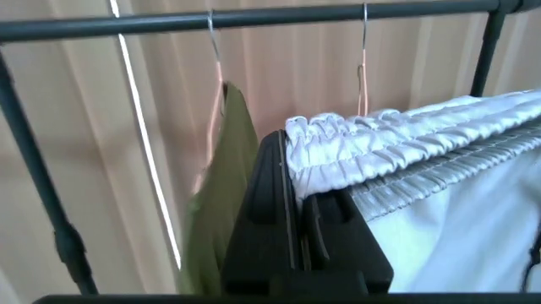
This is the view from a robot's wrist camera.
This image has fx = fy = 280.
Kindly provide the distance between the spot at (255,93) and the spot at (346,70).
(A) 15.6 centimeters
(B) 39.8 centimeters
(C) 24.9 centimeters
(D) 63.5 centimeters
(C)
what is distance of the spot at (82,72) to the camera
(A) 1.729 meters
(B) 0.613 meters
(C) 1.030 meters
(B)
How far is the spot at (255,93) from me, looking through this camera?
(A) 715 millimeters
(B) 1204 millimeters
(A)
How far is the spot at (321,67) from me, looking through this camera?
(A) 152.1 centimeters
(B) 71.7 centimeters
(B)
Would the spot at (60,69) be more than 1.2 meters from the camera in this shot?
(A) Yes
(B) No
(B)
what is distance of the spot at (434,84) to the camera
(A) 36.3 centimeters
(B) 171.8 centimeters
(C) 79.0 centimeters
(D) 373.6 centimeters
(C)
